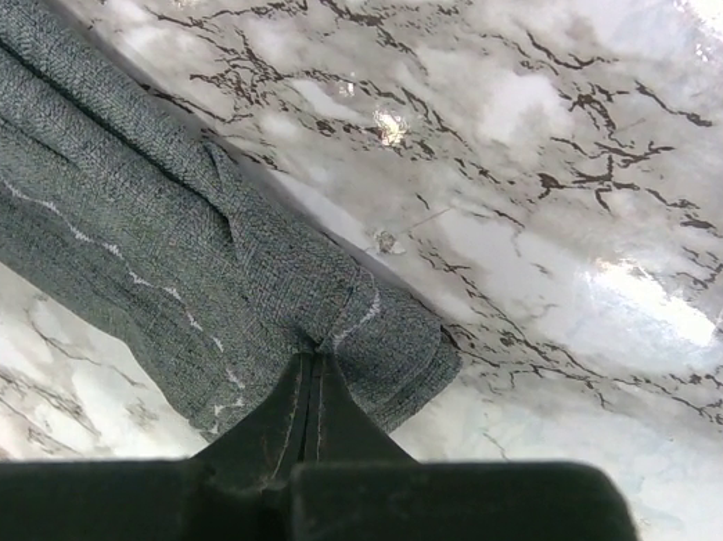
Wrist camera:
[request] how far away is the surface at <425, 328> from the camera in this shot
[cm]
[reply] 14.6 cm.
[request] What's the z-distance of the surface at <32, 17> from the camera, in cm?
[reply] 14.0 cm.
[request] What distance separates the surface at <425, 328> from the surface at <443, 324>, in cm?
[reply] 0.7 cm.
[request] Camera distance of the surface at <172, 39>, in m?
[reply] 0.139 m.
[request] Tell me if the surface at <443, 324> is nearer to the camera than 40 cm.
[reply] Yep.
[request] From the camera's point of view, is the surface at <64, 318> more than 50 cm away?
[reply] Nope.
